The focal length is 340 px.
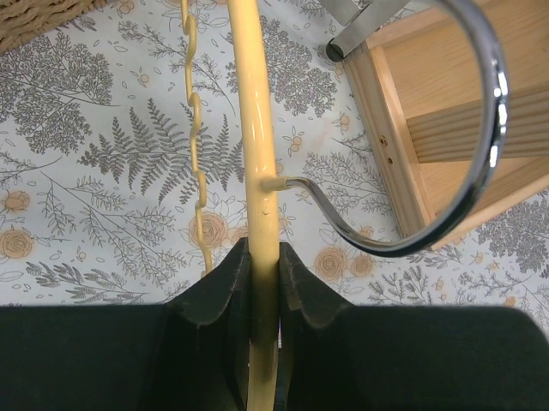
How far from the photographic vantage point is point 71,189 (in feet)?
1.022

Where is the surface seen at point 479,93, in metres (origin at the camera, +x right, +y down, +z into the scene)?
(0.259, -0.141, 0.408)

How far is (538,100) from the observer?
21.2 cm

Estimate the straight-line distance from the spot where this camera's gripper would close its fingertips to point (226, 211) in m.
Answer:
0.207

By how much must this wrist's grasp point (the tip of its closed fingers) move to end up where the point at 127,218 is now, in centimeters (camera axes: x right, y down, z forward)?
(-13.6, -0.8, 17.8)

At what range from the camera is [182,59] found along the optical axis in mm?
323

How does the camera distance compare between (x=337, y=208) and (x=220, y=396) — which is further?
(x=337, y=208)

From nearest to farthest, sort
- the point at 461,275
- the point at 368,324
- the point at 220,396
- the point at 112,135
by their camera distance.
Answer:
the point at 368,324, the point at 220,396, the point at 112,135, the point at 461,275

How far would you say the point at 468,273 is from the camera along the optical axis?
17.53 inches

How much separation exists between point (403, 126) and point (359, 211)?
0.107 m

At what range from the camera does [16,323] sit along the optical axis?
0.108ft

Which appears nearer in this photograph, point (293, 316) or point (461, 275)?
point (293, 316)

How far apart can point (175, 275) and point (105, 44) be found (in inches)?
9.00

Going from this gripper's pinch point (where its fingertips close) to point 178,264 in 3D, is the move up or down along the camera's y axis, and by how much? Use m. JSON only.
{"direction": "down", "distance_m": 0.039}

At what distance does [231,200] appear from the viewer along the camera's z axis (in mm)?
352

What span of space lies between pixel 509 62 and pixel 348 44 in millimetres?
247

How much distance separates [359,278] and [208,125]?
248mm

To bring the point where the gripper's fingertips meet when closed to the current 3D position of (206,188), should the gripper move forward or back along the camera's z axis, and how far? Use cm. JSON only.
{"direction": "forward", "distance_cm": 19.0}

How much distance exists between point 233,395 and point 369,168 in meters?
0.348

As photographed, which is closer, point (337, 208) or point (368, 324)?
point (368, 324)

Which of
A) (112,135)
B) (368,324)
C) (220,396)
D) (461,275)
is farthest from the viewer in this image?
(461,275)

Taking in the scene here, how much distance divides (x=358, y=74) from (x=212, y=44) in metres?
0.152

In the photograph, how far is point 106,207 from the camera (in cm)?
32.1

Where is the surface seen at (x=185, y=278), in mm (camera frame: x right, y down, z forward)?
(-85, 73, 349)

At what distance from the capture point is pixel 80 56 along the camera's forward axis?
300 millimetres

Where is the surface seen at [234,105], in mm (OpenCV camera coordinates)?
(-34, -104, 341)

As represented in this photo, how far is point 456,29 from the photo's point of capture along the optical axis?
0.390 metres
